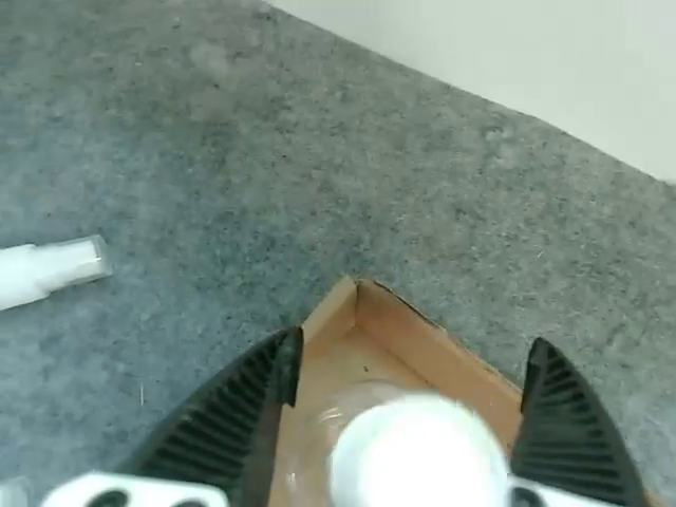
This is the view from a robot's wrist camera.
- Work out how far the pale wall seen at (506, 53) is from the camera's viewpoint. Report lengths in millimetres.
- 227 millimeters
- What's the spatial distance between the cardboard box seen at (432, 343) and the spot at pixel (37, 192) in millimetres?
- 184 millimeters
- How far off is the spot at pixel (217, 33) from whoever took this picture in millimetres?
- 258 millimeters
- depth of the cardboard box seen at (432, 343)
Report lengths in millimetres.
- 168 millimeters
- Is the spot at pixel (333, 95) nearer the camera than the spot at pixel (599, 388) is?
- No
- What is the depth value of the spot at pixel (392, 62) in millimetres?
- 261 millimeters
- depth from camera for the spot at pixel (485, 164)
Report lengths in millimetres.
- 240 millimeters
